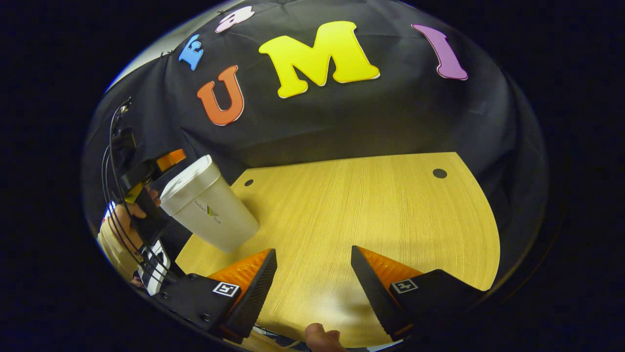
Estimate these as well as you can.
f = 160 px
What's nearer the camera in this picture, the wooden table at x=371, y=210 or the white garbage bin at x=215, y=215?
the white garbage bin
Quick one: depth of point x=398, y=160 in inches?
21.9 in
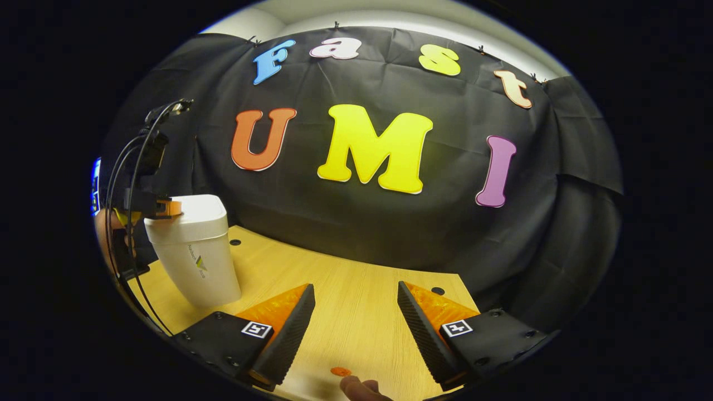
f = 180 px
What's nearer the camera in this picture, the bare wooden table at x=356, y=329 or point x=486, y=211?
the bare wooden table at x=356, y=329
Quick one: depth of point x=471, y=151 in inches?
20.6 in
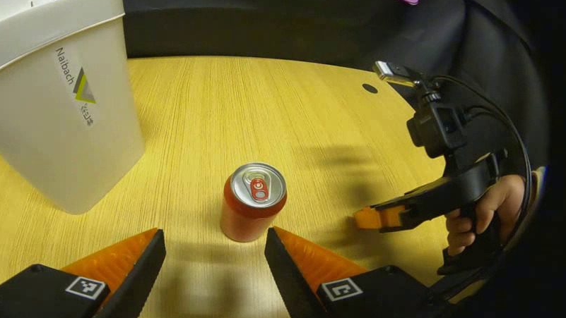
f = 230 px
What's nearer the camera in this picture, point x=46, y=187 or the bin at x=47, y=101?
the bin at x=47, y=101
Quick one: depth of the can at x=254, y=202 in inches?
7.3 in
